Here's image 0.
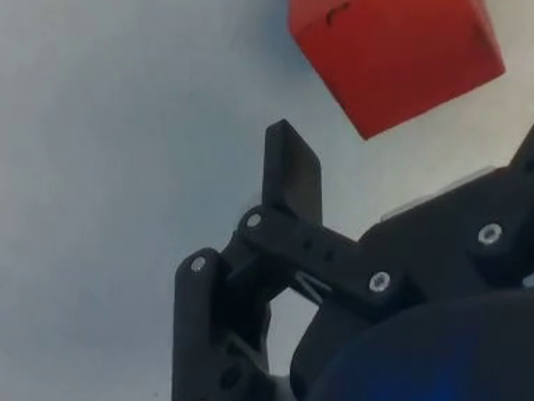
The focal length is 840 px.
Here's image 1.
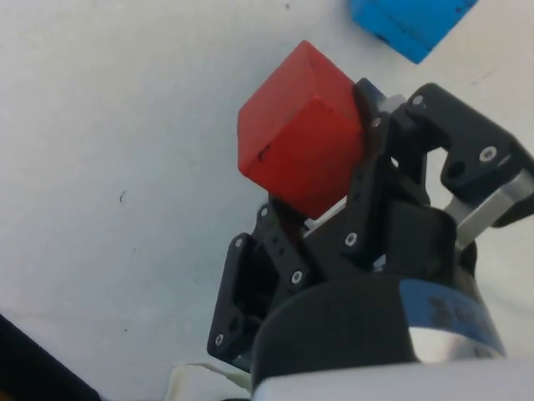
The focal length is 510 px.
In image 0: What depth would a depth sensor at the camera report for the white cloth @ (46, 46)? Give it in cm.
31
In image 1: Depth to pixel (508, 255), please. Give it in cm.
47
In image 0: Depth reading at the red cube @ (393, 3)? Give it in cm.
23
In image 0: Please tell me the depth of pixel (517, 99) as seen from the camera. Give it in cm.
32
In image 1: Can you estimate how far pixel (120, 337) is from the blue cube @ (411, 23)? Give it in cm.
48
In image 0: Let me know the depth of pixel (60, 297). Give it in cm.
40
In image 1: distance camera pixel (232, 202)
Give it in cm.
44
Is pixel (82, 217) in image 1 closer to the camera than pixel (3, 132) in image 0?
No.
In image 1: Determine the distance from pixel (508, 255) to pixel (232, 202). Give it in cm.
26
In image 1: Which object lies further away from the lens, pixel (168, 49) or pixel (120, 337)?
pixel (120, 337)
